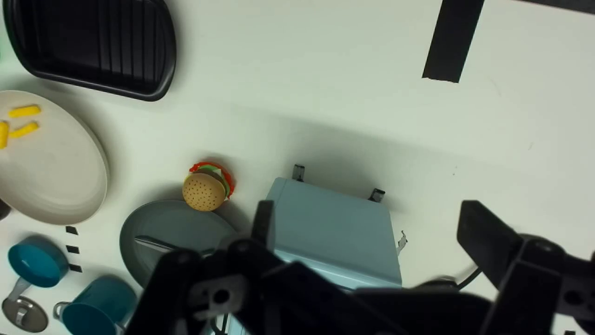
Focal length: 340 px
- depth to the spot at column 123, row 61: 51.7 cm
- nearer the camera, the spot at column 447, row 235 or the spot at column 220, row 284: the spot at column 220, row 284
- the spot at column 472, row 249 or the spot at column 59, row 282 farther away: the spot at column 59, row 282
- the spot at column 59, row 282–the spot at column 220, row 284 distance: 83.4 cm
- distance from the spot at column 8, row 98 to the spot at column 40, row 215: 21.8 cm
